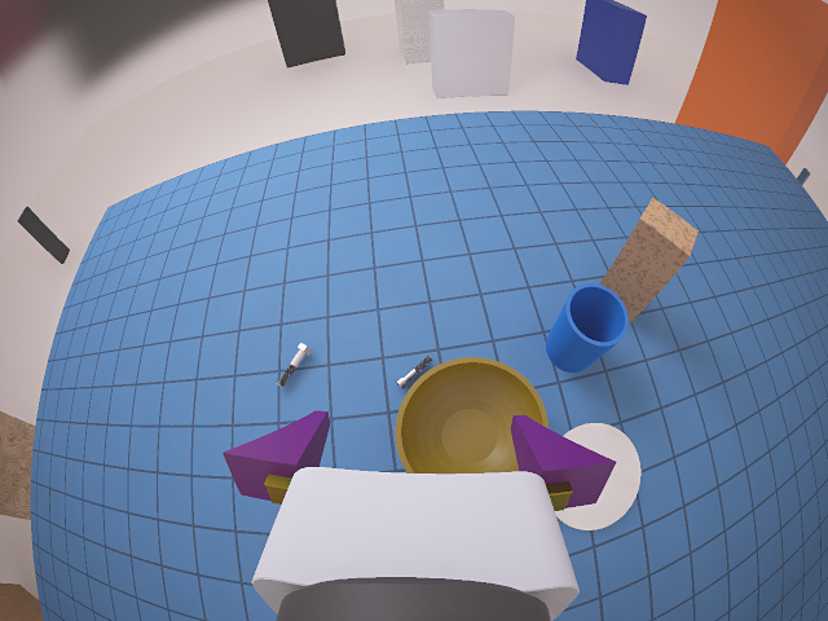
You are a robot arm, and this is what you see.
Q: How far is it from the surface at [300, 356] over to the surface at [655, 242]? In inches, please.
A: Approx. 12.1 inches
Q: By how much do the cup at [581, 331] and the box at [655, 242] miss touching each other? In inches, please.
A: Approx. 1.5 inches
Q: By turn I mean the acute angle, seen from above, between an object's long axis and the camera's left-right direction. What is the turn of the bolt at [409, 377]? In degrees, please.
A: Approx. 43°
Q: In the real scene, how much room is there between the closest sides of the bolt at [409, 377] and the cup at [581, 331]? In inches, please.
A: Approx. 3.9 inches
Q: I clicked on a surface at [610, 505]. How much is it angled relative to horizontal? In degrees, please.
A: Approx. 0°
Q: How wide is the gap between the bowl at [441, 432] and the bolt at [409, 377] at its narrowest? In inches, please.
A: Approx. 0.9 inches
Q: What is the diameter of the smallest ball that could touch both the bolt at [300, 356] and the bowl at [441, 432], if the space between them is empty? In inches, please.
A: Approx. 4.0 inches
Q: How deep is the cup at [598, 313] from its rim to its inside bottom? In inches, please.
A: Approx. 2.4 inches
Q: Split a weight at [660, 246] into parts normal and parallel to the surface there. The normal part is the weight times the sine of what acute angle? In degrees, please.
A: Approx. 0°
